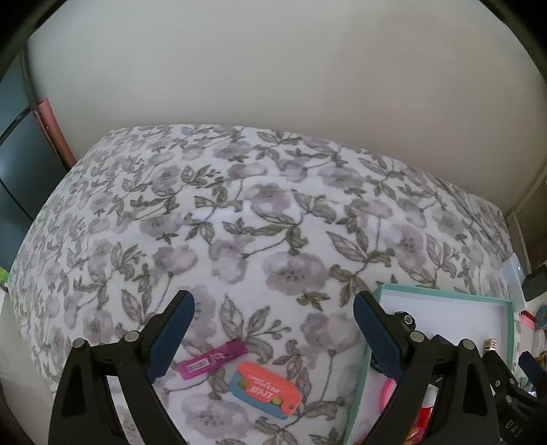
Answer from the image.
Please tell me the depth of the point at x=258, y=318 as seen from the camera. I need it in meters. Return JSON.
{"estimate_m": 0.216}
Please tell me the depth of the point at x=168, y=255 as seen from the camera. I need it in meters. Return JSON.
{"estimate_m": 0.260}
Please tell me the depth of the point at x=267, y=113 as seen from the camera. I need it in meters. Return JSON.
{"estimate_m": 0.410}
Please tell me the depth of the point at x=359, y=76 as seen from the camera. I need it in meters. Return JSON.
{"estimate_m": 0.287}
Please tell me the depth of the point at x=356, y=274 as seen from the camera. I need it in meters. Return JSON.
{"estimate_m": 0.237}
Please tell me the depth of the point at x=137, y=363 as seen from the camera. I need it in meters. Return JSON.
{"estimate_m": 0.051}
